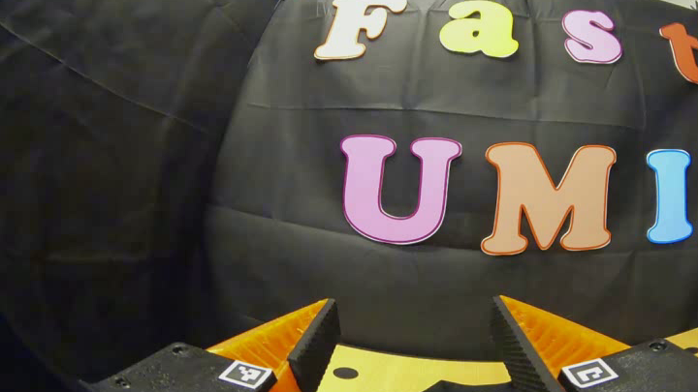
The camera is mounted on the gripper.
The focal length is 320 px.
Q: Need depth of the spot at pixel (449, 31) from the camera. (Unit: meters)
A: 0.722 m.
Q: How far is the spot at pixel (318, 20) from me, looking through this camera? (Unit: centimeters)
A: Depth: 94.2 cm.
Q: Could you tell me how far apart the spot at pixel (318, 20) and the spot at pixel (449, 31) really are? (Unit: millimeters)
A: Just about 497 mm.
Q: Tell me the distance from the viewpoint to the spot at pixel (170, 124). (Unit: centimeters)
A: The spot at pixel (170, 124) sits about 69.9 cm away.
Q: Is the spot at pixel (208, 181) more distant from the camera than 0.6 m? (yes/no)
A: Yes
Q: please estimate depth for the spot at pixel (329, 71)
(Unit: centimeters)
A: 86.8 cm, roughly.
